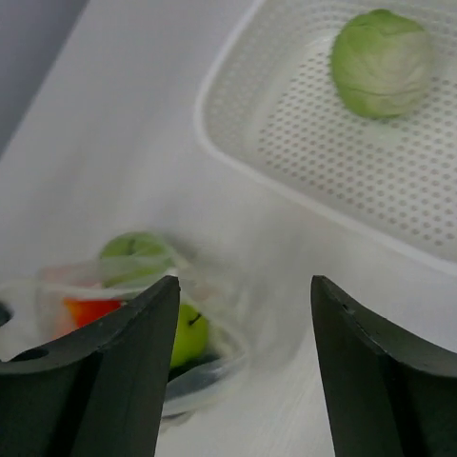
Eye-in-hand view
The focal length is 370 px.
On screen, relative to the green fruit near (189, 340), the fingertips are higher.
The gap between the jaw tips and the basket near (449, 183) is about 30.1 centimetres.
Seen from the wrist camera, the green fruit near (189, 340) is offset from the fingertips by 6.0 centimetres to the left.
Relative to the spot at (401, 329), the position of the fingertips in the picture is higher.
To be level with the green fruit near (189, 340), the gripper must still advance 7.5 centimetres.
